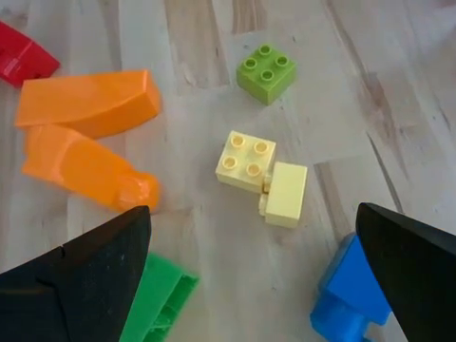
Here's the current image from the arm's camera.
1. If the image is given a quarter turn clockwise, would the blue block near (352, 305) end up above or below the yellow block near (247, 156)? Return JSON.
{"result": "below"}
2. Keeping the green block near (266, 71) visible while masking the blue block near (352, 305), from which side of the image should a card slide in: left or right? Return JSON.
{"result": "right"}
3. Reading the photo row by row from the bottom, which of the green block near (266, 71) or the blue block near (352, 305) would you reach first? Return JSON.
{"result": "the blue block"}
